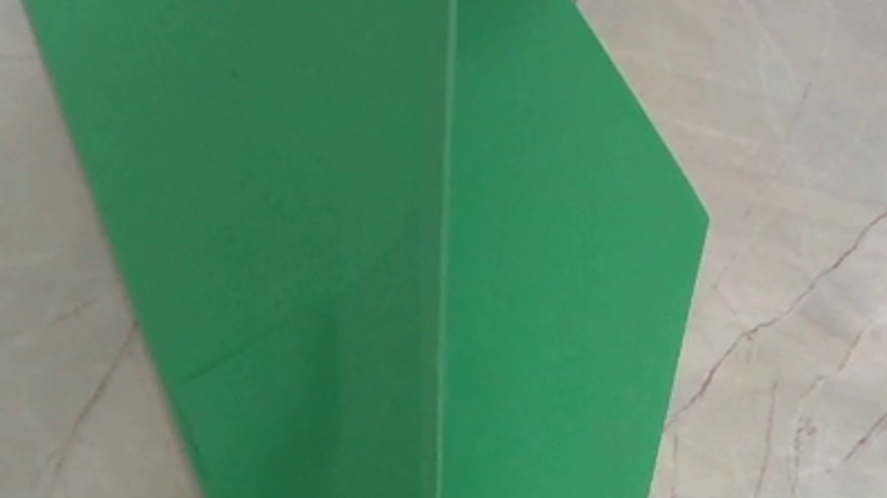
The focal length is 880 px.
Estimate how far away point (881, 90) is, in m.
0.172
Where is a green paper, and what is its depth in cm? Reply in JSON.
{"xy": [396, 387], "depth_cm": 12.4}
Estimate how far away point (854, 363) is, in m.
0.144
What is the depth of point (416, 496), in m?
0.118
